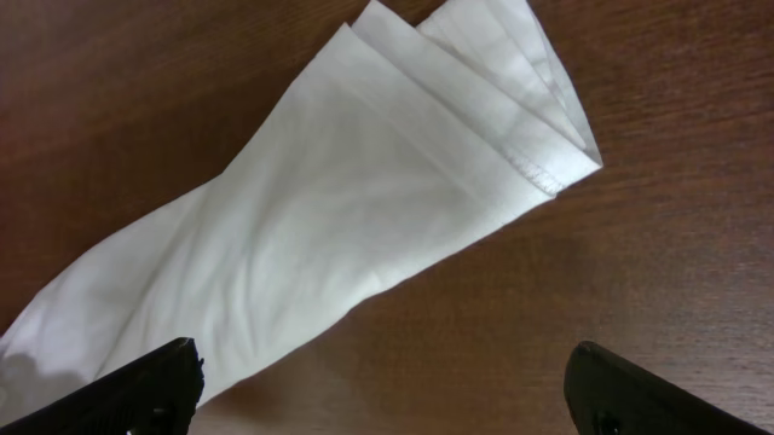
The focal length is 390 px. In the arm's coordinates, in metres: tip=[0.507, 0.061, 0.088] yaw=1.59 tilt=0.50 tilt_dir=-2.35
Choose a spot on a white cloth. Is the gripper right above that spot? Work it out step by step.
White cloth: at (399, 157)
Going straight down, the gripper lands at: (457, 276)
Error right in the image ~ -0.028 m
Error up in the image ~ 0.056 m
Image right, in the arm's axes = (cos(yaw), sin(yaw)) = (cos(1.59), sin(1.59)) = (-0.019, 1.000)
Image up, in the arm's axes = (-sin(yaw), cos(yaw)) = (-1.000, -0.019)
Move = error right * image right + error up * image up = -0.028 * (-0.019, 1.000) + 0.056 * (-1.000, -0.019) = (-0.055, -0.029) m
Goal = tip + move = (0.507, 0.061) + (-0.055, -0.029) = (0.452, 0.032) m
Distance to move = sqrt((-0.055)**2 + (-0.029)**2) = 0.062 m
Lined up (within 0.02 m)? 0.062 >= 0.02, so no
